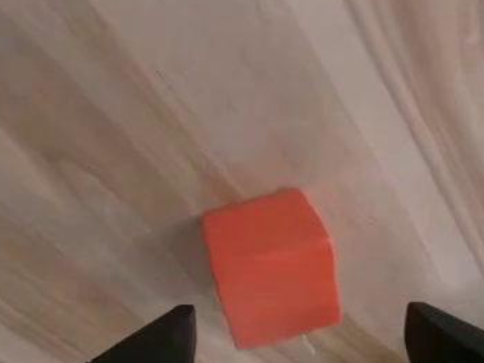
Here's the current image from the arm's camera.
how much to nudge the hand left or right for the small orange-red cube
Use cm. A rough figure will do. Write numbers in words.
Left by one centimetre
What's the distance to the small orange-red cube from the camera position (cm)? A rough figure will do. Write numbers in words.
Eleven centimetres
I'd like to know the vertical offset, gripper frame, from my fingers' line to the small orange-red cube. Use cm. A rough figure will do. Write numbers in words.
Up by one centimetre
